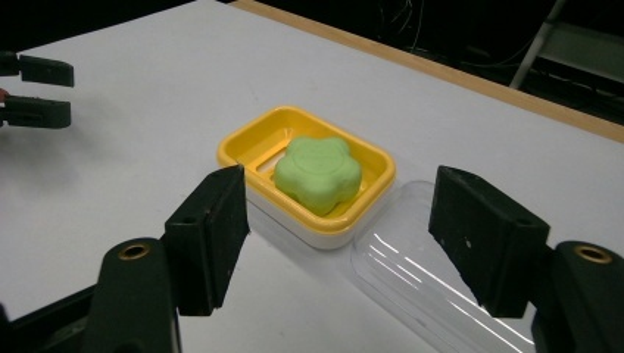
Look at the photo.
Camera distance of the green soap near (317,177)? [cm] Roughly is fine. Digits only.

22

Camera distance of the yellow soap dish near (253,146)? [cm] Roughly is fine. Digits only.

28

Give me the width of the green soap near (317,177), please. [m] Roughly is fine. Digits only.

0.06

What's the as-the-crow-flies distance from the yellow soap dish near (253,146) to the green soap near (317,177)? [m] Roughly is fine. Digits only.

0.09

